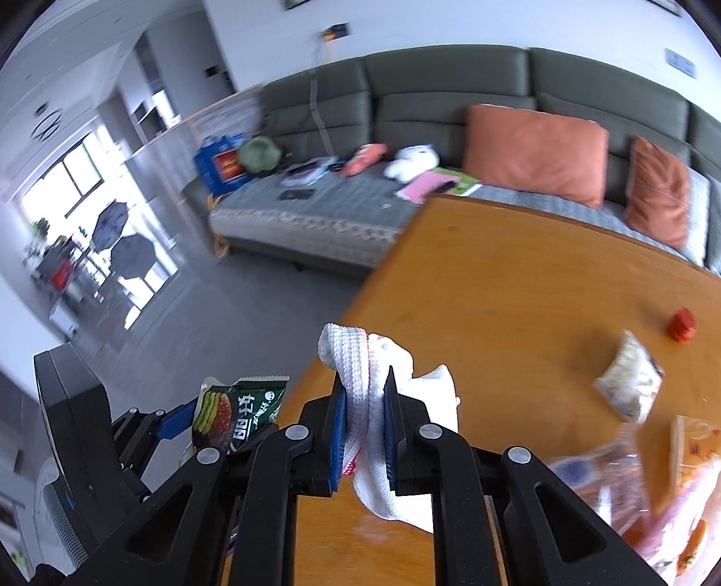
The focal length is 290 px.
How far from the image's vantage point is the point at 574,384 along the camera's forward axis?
21.5cm

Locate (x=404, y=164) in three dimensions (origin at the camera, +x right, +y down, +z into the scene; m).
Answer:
(0.165, -0.494, 1.030)

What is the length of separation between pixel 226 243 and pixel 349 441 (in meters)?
1.745

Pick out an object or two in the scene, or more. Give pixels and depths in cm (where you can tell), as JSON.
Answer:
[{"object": "red cap", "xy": [681, 325]}, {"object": "white cloth", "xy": [365, 402], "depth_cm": 10.1}]

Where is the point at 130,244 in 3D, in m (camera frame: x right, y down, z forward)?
(-3.078, -0.679, 2.934)

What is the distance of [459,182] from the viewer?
93.8cm

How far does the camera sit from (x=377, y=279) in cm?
37.1

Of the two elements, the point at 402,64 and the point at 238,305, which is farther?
the point at 238,305

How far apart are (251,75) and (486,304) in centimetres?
220.0

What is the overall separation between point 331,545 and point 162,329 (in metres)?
1.830

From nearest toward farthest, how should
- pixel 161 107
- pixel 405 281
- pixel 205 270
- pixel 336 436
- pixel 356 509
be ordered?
pixel 336 436, pixel 356 509, pixel 405 281, pixel 205 270, pixel 161 107

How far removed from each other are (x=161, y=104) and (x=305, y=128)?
260.0 centimetres

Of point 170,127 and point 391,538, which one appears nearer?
point 391,538

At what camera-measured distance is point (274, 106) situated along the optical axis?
4.855 feet

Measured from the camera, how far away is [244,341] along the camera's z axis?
4.191ft

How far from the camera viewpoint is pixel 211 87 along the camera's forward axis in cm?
240.4

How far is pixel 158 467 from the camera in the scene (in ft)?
2.876

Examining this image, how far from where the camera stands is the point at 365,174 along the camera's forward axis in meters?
1.167
